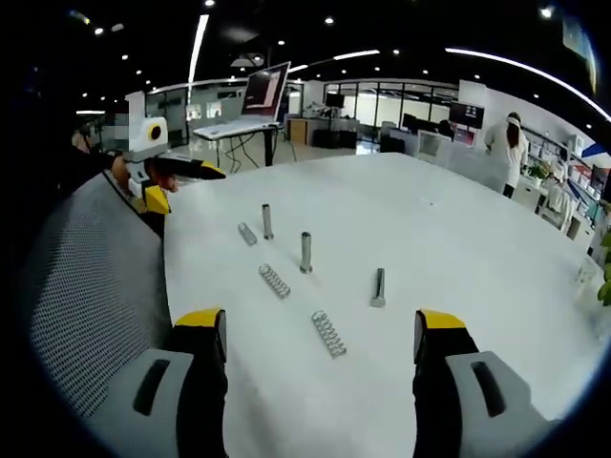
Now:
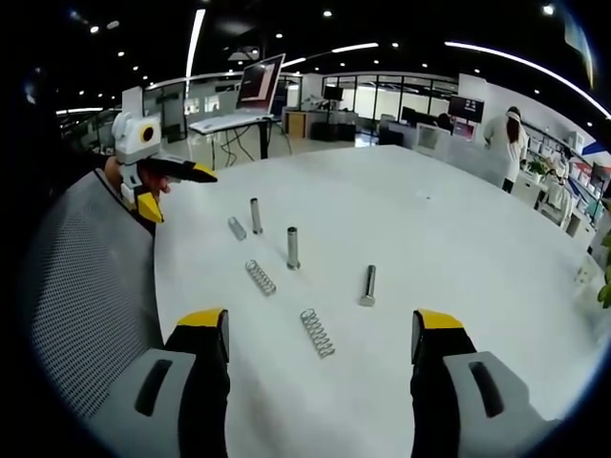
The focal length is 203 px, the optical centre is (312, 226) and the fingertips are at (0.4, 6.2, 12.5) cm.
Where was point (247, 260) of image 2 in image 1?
[261, 264]
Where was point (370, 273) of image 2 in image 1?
[380, 275]
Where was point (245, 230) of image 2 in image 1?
[256, 235]
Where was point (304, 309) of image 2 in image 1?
[315, 311]
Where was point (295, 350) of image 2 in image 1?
[308, 351]
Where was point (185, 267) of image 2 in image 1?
[195, 270]
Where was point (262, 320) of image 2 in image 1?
[275, 322]
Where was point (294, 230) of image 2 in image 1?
[308, 235]
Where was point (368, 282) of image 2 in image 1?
[378, 285]
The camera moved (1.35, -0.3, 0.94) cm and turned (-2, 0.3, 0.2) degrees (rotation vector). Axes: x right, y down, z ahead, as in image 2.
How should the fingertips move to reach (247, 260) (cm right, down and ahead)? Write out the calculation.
Match in image 1: (261, 264)
Lens distortion: too large to triangulate
Depth by eye ~ 26.4 cm
Right of the camera ~ -8.9 cm
Down from the camera ~ 4.6 cm
Offset = (right, down, depth) - fingertips = (-8.9, 4.6, 26.4) - (0.4, 6.2, 12.5) = (-9.3, -1.6, 13.9) cm
If I closed now, would that point be between the fingertips? no
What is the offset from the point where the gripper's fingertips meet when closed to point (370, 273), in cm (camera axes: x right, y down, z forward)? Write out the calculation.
Match in image 1: (380, 275)
Lens distortion: small
Without the rotation = (380, 275) rotated by (2, -0.3, -0.2) degrees = (378, 267)
Parallax in x = 378 - 370 = 8 px, too small to triangulate
Depth by eye ~ 24.3 cm
Right of the camera ~ 7.3 cm
Down from the camera ~ 5.9 cm
Offset = (right, down, depth) - fingertips = (7.3, 5.9, 24.3) - (0.4, 6.2, 12.5) = (6.9, -0.3, 11.8) cm
If I closed now, would that point be between the fingertips? no
